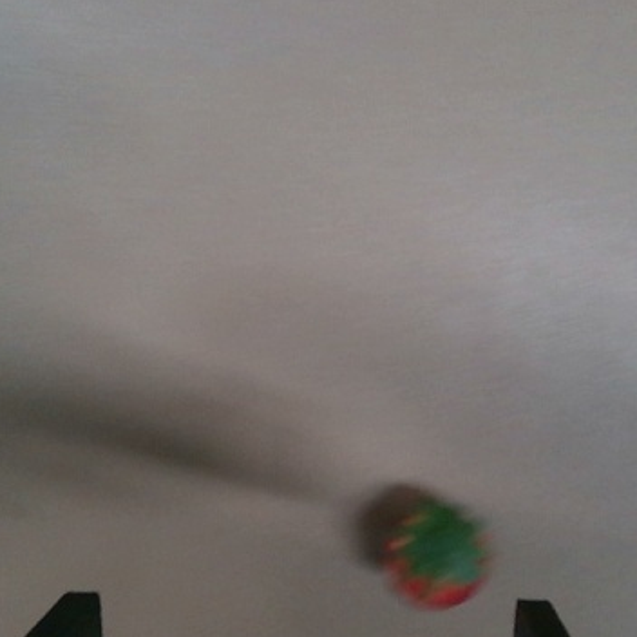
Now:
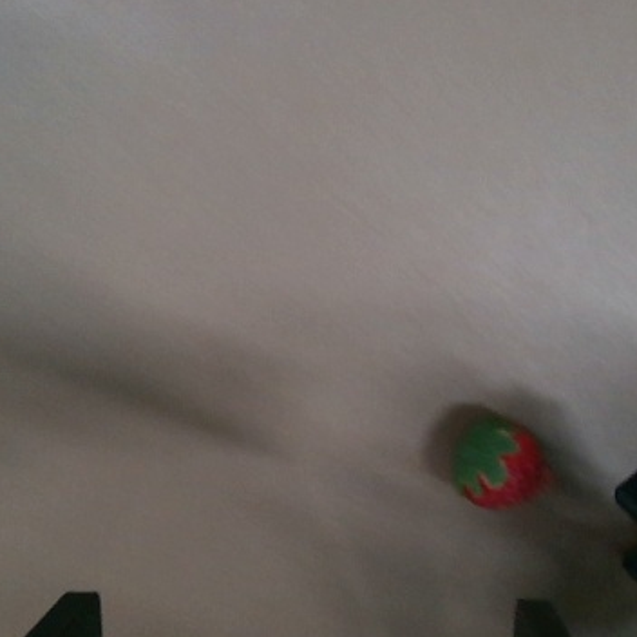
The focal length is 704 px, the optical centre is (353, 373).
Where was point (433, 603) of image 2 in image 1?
out of view
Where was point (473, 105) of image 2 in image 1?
[411, 178]
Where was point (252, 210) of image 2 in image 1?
[173, 313]
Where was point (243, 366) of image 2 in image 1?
[179, 481]
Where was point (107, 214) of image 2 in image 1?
[11, 331]
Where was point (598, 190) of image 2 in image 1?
[559, 257]
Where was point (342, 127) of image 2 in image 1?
[266, 214]
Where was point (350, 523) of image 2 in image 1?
out of view
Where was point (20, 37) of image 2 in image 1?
out of view
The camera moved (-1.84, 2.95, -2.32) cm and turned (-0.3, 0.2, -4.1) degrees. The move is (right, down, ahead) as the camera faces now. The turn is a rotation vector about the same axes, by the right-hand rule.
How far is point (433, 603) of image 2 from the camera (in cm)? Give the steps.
Match in image 1: out of view, so can't triangulate
Depth ≈ 26.4 cm
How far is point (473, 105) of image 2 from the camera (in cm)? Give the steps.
Match in image 1: (411, 178)
Lens distortion: small
With the camera's turn undone = (411, 178) rotated by (0.3, -0.2, 4.1) degrees = (423, 179)
Parallax in y = 179 − 105 = 74 px
Pixels from centre = 179 − 373 = -194 px
Depth = (focal length × move down − pixels from centre × move ahead) ÷ parallax = (704 × 2.95 − (-194) × (-2.32)) ÷ 74 = (2076.8 − 450.08) ÷ 74 = 1626.72 ÷ 74 = 22.0 cm
